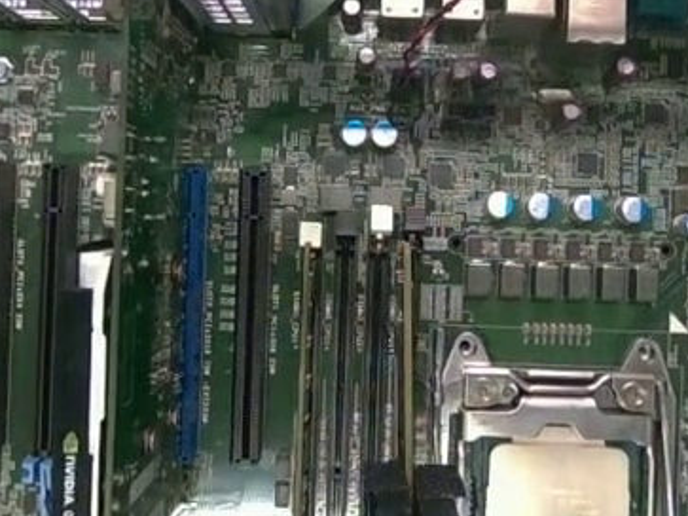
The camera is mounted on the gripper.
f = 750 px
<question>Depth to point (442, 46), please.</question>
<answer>Around 232 mm.</answer>
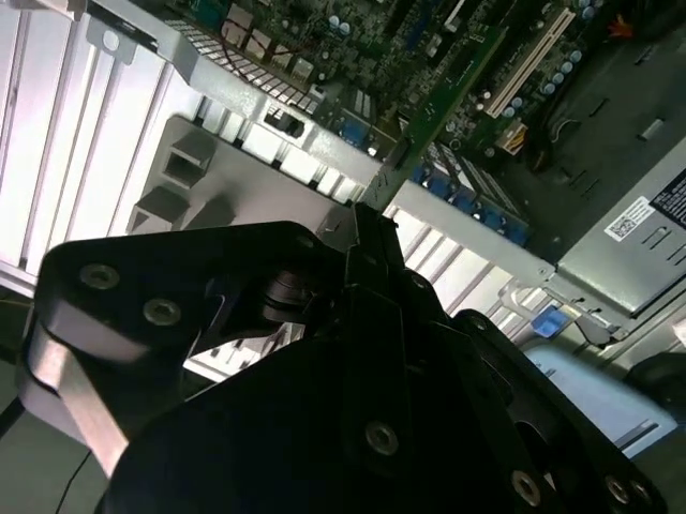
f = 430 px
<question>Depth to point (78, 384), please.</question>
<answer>Around 71 mm.</answer>
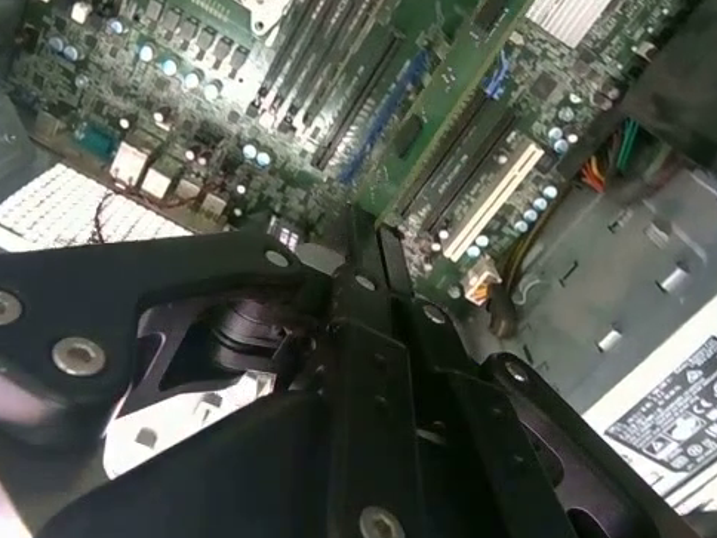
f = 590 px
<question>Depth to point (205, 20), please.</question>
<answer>Around 323 mm.</answer>
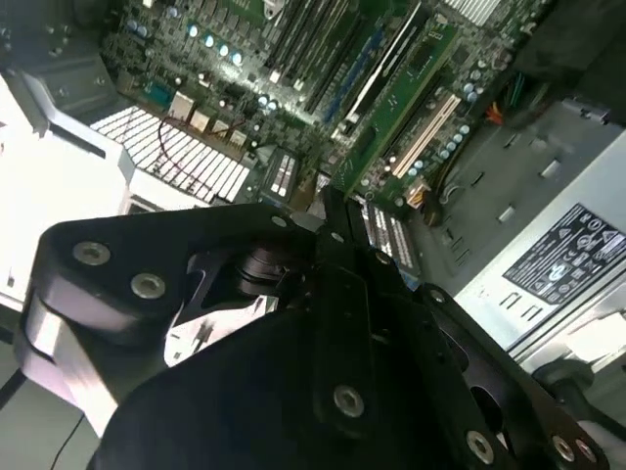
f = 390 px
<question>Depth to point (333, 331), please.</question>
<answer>Around 79 mm.</answer>
